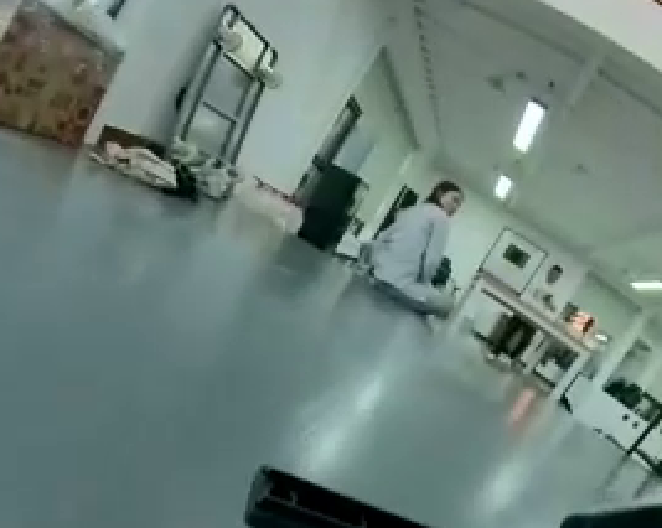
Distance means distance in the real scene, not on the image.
The spot at pixel (254, 192) and the spot at pixel (402, 117): distance? Tell me briefly. -> Straight line: 3.84 m.
Distance between the spot at pixel (264, 343) and the spot at pixel (345, 30) please
Answer in a sentence. -> I get 3.43 m.
Would you say the spot at pixel (125, 221) is behind the spot at pixel (345, 30), depth-wise, from the camera's view? Answer yes or no. -> no
Estimate depth: the spot at pixel (276, 58). Answer in a sentence. -> I'd say 2.71 m.
What distance is the spot at pixel (264, 343) from the camera at? Answer in a sentence. -> The camera is 0.66 m from the spot at pixel (264, 343).
Range to the spot at pixel (316, 239)? Tell me briefly. -> Looks like 4.14 m.
